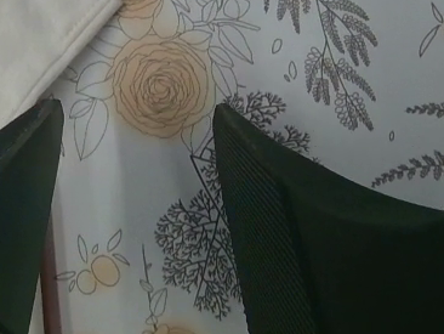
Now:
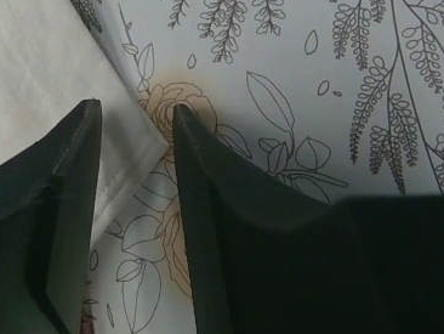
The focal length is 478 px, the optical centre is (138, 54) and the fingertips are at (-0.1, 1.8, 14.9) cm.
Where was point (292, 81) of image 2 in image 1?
out of view
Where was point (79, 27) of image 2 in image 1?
out of view
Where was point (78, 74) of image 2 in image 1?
out of view
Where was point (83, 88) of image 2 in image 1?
out of view
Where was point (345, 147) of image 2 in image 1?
[260, 0]
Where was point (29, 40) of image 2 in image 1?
out of view
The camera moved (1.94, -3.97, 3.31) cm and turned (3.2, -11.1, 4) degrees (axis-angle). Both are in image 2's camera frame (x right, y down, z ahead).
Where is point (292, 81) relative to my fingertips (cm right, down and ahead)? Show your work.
Match in image 1: out of view, so can't triangulate
Estimated depth: about 13.8 cm
Right of the camera = (x - centre x) * depth / focal length = (292 - 138) * 13.8 / 478 = 4.4 cm
Down from the camera = (y - centre y) * depth / focal length = (81 - 54) * 13.8 / 478 = 0.8 cm
From the fingertips = (right, down, depth) - fingertips = (4.4, 0.8, 13.8) - (-0.1, 1.8, 14.9) = (4.5, -1.0, -1.1) cm
Between the fingers? maybe
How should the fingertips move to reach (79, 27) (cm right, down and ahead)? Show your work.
Match in image 1: out of view, so can't triangulate
Estimated depth: about 15.8 cm
Right of the camera = (x - centre x) * depth / focal length = (79 - 138) * 15.8 / 478 = -2.0 cm
Down from the camera = (y - centre y) * depth / focal length = (27 - 54) * 15.8 / 478 = -0.9 cm
From the fingertips = (right, down, depth) - fingertips = (-2.0, -0.9, 15.8) - (-0.1, 1.8, 14.9) = (-1.9, -2.7, 0.9) cm
Between the fingers? no
